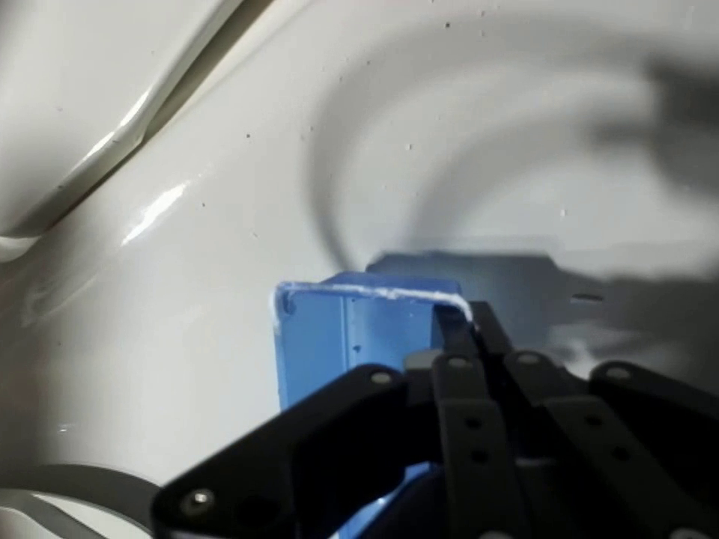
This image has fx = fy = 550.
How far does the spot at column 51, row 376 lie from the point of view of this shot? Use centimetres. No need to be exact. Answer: Roughly 24 cm.
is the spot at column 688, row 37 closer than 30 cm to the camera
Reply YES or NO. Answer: YES
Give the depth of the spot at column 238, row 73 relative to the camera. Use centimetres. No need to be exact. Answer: Depth: 21 cm.
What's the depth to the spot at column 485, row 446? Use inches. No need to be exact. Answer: Depth: 4 in.
